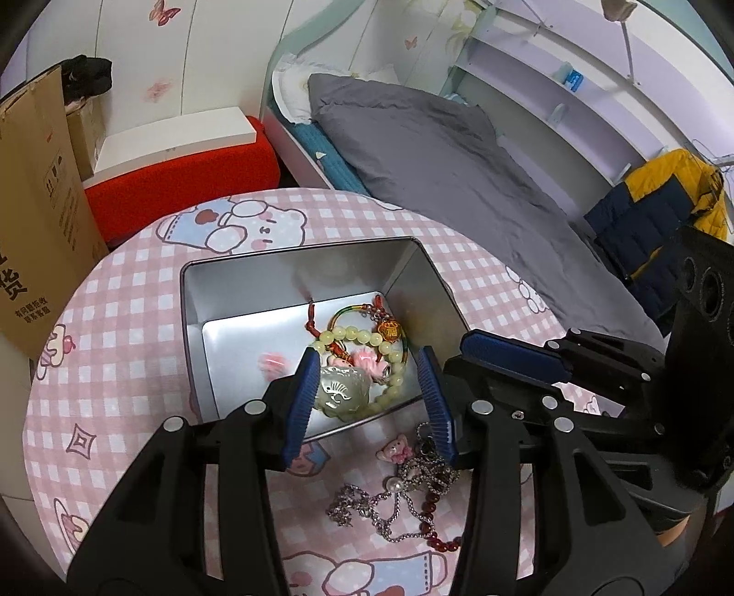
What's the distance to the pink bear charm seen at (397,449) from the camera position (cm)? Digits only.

15.7

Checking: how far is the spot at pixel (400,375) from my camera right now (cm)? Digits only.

19.0

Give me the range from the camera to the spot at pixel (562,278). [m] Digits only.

0.730

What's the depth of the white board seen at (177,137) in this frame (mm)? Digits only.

743

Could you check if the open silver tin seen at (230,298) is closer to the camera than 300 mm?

yep

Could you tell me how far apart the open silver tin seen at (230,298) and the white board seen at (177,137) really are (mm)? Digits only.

989

